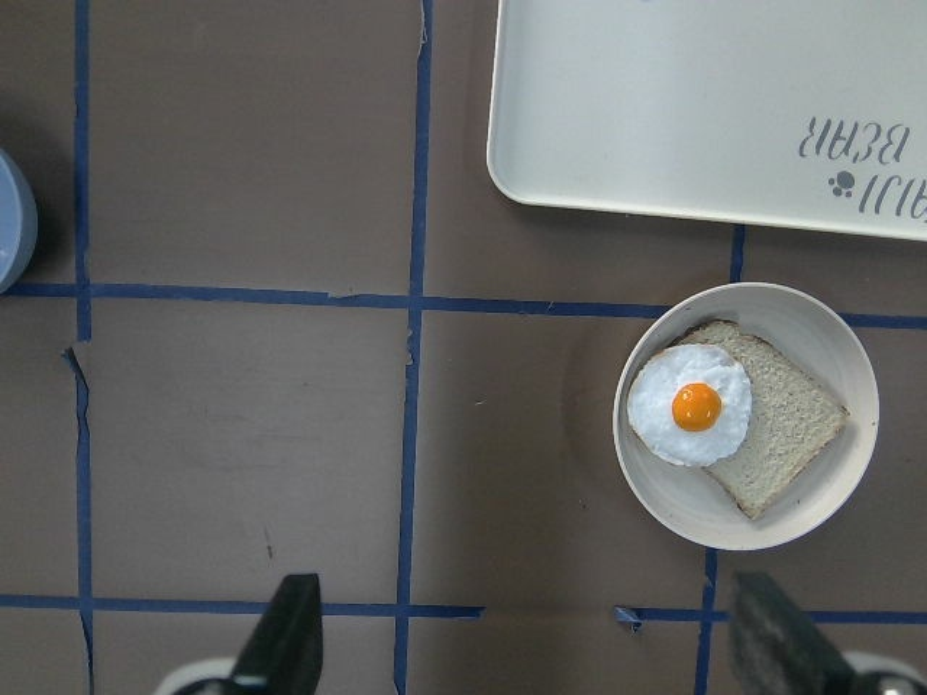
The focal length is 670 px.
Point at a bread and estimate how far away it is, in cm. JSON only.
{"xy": [797, 416], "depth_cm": 50.0}
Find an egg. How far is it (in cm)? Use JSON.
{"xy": [690, 397], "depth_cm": 48.2}
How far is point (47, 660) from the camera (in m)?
0.515
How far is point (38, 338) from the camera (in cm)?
49.1
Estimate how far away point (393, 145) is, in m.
0.488
